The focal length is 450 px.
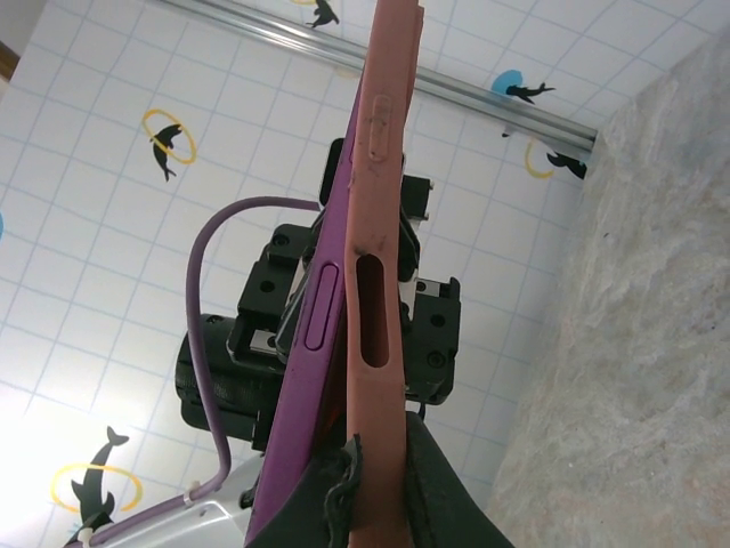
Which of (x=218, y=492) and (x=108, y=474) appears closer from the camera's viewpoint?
(x=218, y=492)

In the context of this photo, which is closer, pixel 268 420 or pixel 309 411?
pixel 309 411

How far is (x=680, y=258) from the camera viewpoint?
41.9 centimetres

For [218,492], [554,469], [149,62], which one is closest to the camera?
[218,492]

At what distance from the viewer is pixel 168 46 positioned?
749mm

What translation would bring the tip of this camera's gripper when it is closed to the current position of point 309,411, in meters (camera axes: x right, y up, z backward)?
(-0.015, 0.005, -0.002)

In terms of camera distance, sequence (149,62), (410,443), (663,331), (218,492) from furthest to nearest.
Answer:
1. (149,62)
2. (663,331)
3. (218,492)
4. (410,443)

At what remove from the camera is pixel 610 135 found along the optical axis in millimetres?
660

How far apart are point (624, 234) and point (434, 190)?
1.028ft

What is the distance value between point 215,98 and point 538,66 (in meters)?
0.519

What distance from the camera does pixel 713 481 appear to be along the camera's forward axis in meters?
0.309

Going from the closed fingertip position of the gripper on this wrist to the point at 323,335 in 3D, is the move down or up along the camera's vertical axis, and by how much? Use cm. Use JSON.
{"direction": "up", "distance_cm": 2.1}

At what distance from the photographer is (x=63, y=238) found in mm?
709

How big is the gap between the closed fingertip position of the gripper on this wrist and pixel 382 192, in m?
0.052

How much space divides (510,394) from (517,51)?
1.721 ft

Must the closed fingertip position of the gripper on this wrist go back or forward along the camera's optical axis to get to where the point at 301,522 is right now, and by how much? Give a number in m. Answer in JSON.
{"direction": "back", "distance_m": 0.040}

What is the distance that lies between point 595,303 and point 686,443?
225 millimetres

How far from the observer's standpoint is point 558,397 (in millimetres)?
552

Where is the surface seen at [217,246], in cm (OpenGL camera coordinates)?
(-24.7, 4.6, -72.5)

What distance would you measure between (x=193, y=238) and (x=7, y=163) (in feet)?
1.059

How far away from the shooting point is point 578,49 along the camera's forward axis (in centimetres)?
59.6

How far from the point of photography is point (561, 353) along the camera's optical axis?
583 millimetres

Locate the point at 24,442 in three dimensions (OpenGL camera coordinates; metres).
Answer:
(-0.531, -0.258, -0.680)

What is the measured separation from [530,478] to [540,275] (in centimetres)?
33.5

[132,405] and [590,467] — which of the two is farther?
[132,405]

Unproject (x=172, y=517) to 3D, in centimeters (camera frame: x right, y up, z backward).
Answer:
(-13.5, -16.6, -30.3)

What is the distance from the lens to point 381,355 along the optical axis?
0.271 ft
